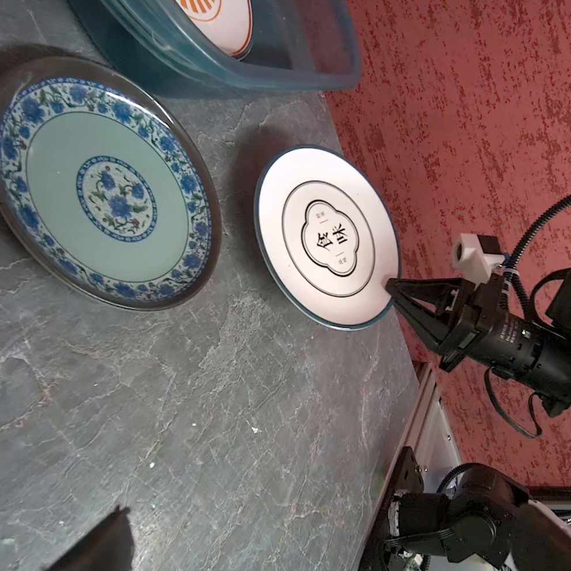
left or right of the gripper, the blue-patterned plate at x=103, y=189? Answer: Pretty sure it's left.
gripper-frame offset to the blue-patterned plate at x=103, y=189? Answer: It's 13.8 cm left, 4.0 cm up and 19.4 cm forward in the gripper's frame.
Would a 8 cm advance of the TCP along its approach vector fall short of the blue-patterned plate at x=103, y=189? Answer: yes
